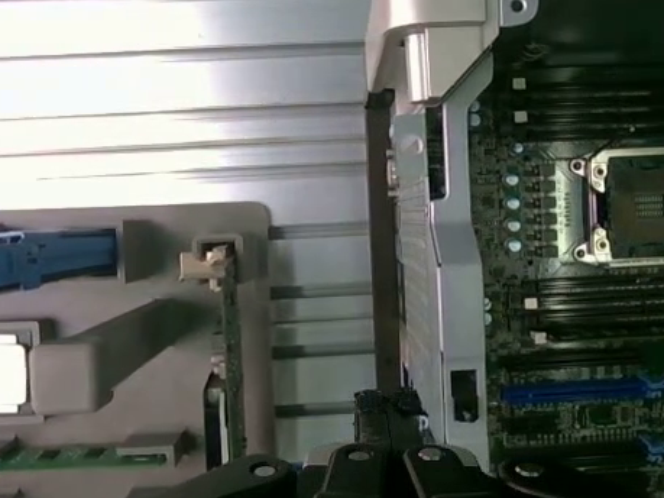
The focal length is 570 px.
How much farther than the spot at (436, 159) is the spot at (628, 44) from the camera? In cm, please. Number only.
7.7

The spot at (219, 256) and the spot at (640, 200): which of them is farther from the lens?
spot at (640, 200)

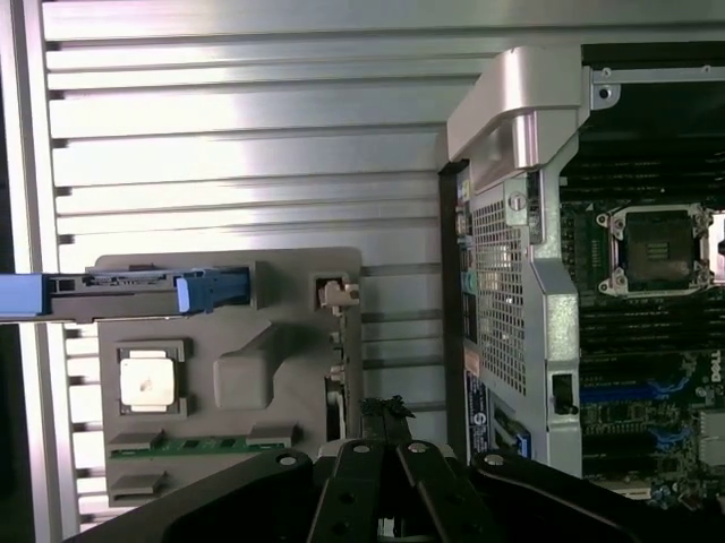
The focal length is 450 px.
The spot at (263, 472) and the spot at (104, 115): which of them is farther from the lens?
spot at (104, 115)

